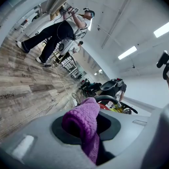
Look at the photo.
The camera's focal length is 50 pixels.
Taking depth into account, what's the distance between point (38, 91) and point (46, 106)?
Answer: ~0.17 m
I need to know: is point (91, 44) nearer the camera than point (46, 106) is?
Answer: No
I'd like the distance from the camera to point (129, 94).
Answer: ~1.74 m
Along the camera's optical axis, how much farther is point (110, 40) than point (124, 57)?
Answer: ~0.37 m
